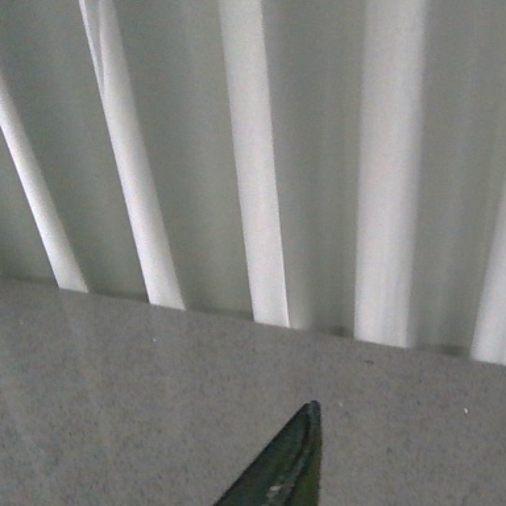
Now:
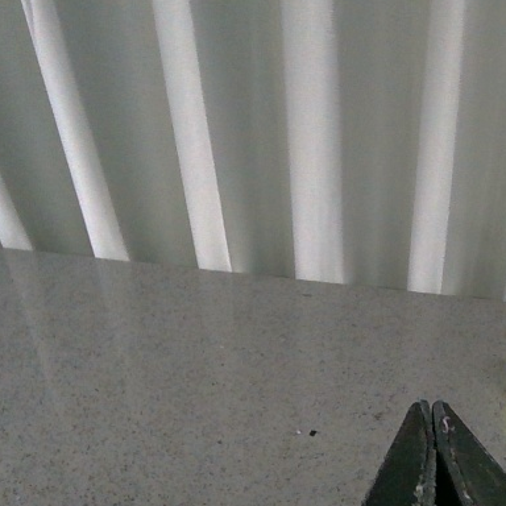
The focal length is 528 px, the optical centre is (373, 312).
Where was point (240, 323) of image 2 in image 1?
[301, 395]
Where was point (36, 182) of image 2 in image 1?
[95, 228]
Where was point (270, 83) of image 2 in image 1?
[345, 149]
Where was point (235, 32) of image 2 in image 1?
[311, 97]
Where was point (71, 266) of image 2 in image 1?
[127, 314]
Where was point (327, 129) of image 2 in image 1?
[402, 199]
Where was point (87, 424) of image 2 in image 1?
out of view
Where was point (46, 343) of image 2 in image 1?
[107, 412]
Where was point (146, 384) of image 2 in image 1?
[210, 471]
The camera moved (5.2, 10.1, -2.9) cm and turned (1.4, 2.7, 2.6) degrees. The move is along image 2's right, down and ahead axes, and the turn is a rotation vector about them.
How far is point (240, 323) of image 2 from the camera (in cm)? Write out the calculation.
In image 1: (301, 395)
Lens distortion: small
Corrected for the turn = (301, 395) rotated by (-1.4, -2.7, -2.6) degrees = (279, 413)
Disparity in y = 413 − 323 = 90 px
Pixels from centre = 413 − 312 = 101 px
Depth = (focal length × move down − pixels from centre × move ahead) / disparity = (528 × 10.1 − 101 × (-2.9)) / 90 = (5332.8 − (-292.9)) / 90 = 5625.7 / 90 = 62.5 cm
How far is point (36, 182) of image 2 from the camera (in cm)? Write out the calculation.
In image 1: (95, 228)
Lens distortion: too large to triangulate
Depth by eye ≈ 72.1 cm
